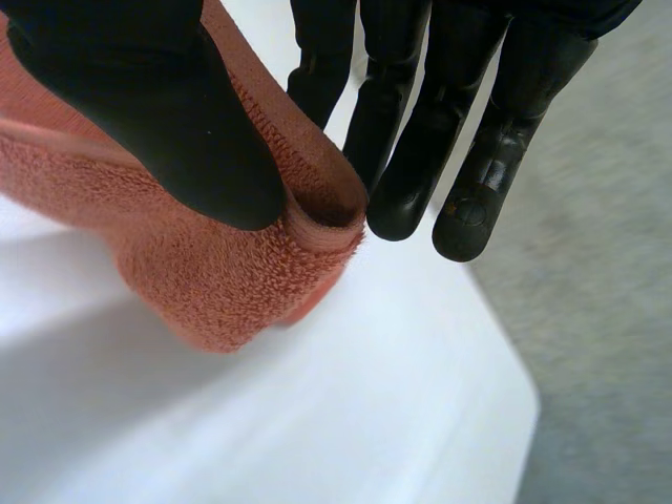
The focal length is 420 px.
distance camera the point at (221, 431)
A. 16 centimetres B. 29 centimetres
B
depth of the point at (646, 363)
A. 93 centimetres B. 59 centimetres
B
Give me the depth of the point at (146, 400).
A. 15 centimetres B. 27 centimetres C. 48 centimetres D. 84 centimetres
B
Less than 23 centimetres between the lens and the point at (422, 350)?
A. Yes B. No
B
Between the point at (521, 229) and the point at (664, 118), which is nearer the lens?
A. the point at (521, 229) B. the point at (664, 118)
B
